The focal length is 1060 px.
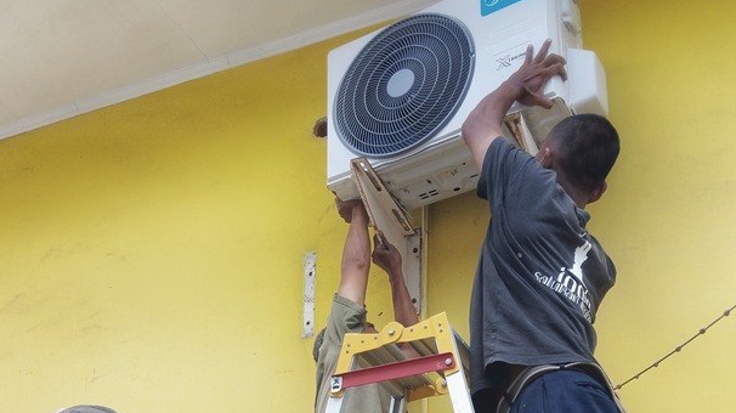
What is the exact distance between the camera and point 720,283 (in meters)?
2.28

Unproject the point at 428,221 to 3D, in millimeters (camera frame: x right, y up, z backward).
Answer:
(153, -39, -2698)

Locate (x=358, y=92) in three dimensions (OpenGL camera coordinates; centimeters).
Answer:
(-2, 27, -257)

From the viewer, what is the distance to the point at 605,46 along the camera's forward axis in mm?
2706

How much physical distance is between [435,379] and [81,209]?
1557mm

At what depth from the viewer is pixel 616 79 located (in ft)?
8.69

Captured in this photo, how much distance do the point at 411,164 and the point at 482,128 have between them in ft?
1.18

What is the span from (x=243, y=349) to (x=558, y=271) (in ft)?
3.78

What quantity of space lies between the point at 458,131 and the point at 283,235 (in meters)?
0.76

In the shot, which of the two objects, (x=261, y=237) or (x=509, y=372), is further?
(x=261, y=237)

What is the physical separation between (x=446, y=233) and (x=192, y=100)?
106 cm

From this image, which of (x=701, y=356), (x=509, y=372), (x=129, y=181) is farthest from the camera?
(x=129, y=181)

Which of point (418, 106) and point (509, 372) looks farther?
point (418, 106)

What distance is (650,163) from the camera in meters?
2.50

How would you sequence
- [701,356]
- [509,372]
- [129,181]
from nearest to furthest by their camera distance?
1. [509,372]
2. [701,356]
3. [129,181]

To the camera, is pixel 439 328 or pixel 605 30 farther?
pixel 605 30

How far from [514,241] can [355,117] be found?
778mm

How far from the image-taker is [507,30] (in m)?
2.39

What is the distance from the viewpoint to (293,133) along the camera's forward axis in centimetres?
308

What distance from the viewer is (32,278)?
3.20 m

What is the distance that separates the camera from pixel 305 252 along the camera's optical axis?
2852 mm

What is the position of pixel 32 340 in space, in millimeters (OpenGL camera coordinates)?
(-960, -384, -3068)

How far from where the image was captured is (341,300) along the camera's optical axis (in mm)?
2425
